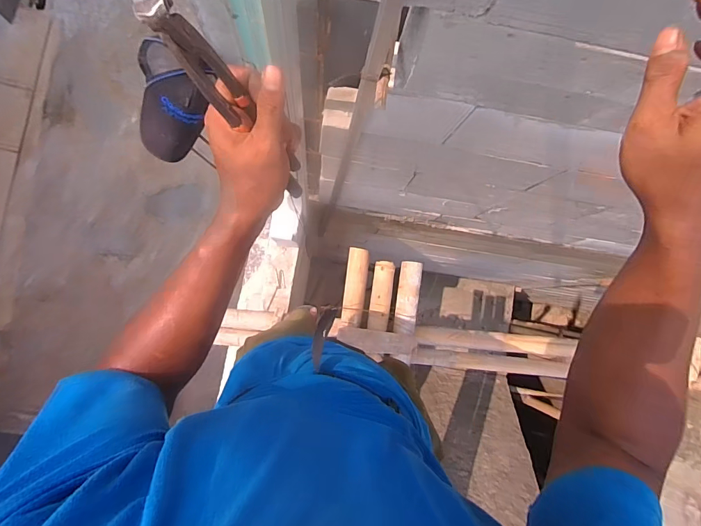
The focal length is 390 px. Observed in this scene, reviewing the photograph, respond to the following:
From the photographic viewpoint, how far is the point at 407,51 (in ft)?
2.170

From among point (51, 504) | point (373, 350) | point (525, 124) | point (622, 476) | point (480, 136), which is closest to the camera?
point (51, 504)

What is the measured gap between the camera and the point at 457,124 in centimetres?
83.2

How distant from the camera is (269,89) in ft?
1.045

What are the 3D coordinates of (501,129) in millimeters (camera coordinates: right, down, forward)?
(315, -278, 822)

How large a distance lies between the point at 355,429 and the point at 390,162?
88.8 cm

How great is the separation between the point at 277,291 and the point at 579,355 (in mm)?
1375

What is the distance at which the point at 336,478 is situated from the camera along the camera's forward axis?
0.292 meters

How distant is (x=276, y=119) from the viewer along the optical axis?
1.075 ft

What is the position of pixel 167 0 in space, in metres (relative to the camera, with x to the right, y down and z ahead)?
(-0.115, -0.166, 0.250)

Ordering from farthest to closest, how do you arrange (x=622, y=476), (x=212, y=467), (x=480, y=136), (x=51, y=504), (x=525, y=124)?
(x=480, y=136)
(x=525, y=124)
(x=622, y=476)
(x=212, y=467)
(x=51, y=504)

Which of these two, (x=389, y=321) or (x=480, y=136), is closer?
(x=480, y=136)

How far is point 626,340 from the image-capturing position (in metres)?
0.354

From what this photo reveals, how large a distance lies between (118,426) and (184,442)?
0.230 feet

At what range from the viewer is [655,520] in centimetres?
32.0

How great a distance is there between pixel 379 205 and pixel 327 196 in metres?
0.237

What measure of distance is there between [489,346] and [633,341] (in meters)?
1.315

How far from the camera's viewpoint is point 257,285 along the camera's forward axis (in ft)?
6.328

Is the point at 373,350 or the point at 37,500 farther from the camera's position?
the point at 373,350

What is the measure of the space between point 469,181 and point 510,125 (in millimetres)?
378

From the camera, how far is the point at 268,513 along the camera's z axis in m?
0.243

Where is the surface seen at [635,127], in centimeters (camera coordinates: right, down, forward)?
(20.6, -9.8, 28.6)

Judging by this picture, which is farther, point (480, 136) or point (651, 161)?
point (480, 136)
